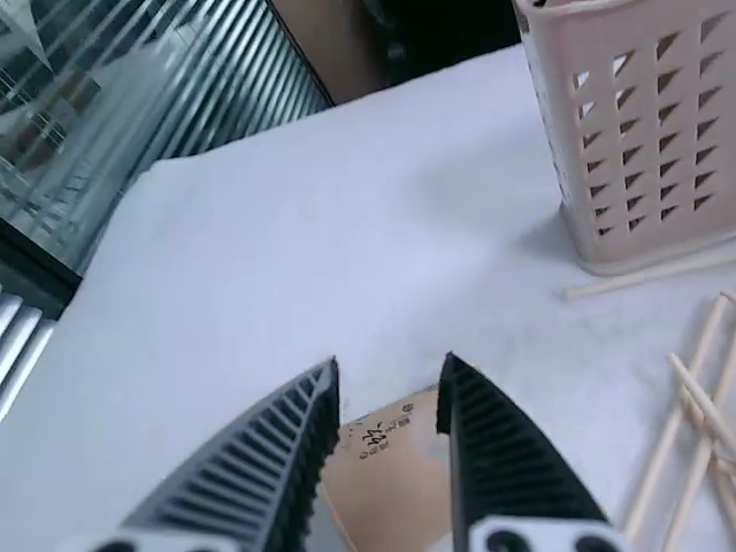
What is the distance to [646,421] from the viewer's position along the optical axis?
23.2cm

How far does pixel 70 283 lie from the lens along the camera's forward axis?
0.572 meters

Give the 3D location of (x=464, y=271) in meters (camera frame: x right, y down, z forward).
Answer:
(0.059, -0.004, 0.325)

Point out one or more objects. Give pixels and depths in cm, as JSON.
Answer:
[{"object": "table", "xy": [345, 252], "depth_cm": 38.4}, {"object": "basket", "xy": [627, 138], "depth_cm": 22.7}]

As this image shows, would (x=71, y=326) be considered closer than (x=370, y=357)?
No

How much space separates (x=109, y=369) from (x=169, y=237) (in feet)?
0.460

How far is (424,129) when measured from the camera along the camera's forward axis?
42.6 centimetres

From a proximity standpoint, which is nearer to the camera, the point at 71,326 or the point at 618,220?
the point at 618,220

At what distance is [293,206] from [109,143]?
37.4cm

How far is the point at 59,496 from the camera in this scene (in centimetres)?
37.3

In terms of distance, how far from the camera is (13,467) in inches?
16.34

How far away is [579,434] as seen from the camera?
0.242 metres

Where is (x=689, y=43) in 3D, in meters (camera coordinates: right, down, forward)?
(0.121, -0.089, 0.197)

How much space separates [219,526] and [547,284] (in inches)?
9.83

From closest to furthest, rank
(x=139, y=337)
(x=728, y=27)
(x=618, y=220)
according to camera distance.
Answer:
(x=728, y=27), (x=618, y=220), (x=139, y=337)

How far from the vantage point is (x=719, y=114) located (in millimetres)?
219

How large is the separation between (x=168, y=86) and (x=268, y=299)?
54.1 cm

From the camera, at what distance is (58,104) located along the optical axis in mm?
627
